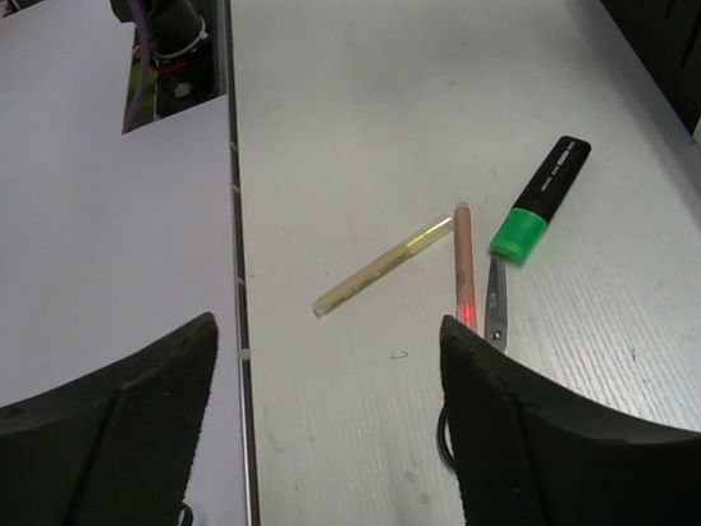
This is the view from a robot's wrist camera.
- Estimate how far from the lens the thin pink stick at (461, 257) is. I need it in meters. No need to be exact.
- 0.35 metres.
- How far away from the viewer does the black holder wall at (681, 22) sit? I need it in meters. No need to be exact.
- 0.33 metres.
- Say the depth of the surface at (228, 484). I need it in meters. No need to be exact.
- 0.33 metres.
